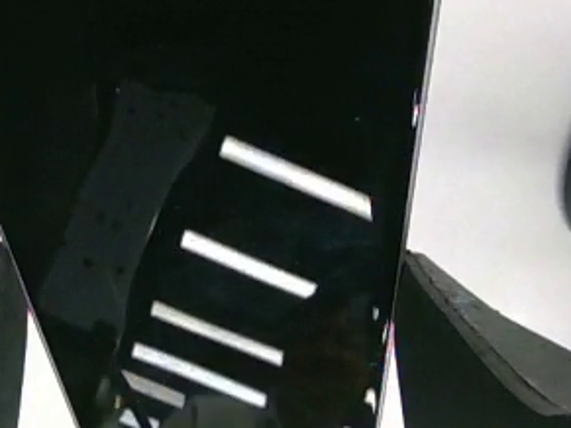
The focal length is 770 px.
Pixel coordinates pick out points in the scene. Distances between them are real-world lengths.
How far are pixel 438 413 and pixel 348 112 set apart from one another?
4.5 centimetres

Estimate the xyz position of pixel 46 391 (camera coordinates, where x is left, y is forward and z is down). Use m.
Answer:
(0.080, 0.254, 0.059)

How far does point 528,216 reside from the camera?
0.283m

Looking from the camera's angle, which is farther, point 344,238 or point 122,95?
point 344,238

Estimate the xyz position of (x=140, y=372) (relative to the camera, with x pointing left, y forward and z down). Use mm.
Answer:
(27, 143, 29)

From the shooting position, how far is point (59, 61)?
0.096 metres

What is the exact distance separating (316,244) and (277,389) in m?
0.039

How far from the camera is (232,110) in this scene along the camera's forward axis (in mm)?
103

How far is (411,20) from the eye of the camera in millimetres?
95

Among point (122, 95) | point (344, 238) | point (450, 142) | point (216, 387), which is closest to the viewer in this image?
point (122, 95)

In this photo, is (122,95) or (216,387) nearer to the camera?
(122,95)

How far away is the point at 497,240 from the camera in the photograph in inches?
11.18

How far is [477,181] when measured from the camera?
0.265 meters

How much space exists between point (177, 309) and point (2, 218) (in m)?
0.033

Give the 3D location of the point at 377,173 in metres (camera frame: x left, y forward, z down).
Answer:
(-0.013, 0.113, -0.006)

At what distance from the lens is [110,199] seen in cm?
11.3

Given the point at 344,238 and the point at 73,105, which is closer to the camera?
the point at 73,105

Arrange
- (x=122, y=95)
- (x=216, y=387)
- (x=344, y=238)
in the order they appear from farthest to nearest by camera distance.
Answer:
(x=216, y=387), (x=344, y=238), (x=122, y=95)

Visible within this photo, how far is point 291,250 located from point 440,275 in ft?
0.086

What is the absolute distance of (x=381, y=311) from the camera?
13.5 cm

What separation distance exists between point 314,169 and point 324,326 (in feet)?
0.119

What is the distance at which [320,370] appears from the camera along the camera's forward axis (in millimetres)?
145

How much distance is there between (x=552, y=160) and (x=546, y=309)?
0.074 m
